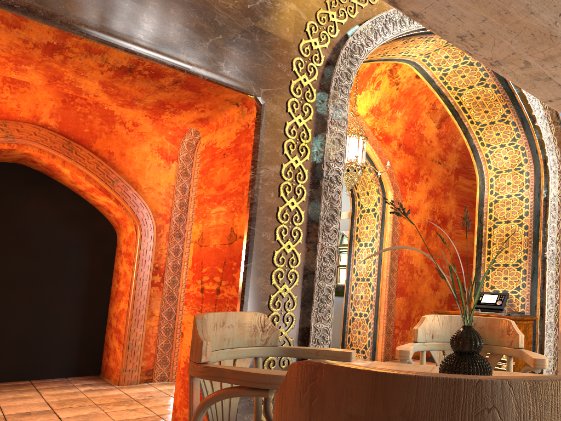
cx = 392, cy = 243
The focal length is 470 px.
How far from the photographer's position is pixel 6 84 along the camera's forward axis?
5.01 metres

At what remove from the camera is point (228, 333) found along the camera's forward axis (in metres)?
2.11

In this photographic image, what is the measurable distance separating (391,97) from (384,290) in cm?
357

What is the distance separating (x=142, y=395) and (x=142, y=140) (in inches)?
123

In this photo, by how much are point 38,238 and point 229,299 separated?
3.93 metres

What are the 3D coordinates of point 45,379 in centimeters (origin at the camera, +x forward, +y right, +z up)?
(582, -431, -169)

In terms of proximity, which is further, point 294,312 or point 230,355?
point 294,312

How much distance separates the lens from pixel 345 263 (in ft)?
34.4

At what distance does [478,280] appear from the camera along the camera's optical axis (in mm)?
7205

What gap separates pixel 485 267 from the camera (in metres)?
7.14

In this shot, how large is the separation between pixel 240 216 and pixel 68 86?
162 centimetres

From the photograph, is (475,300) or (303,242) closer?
(475,300)

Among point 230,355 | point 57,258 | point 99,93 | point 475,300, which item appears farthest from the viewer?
point 57,258

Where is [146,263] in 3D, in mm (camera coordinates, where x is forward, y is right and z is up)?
(5890, -3107, -245)

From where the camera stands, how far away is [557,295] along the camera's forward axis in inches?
268

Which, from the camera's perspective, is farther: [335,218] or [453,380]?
[335,218]

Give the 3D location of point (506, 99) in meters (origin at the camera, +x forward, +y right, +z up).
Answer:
(6.32, 1.50, 1.96)

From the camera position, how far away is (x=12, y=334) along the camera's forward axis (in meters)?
5.62

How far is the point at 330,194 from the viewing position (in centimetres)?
390

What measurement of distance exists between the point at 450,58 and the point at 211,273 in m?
4.10

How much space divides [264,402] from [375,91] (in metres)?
7.05

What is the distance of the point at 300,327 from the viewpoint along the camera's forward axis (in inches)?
148

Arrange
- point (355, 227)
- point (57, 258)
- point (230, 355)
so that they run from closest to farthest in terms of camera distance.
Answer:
point (230, 355), point (57, 258), point (355, 227)
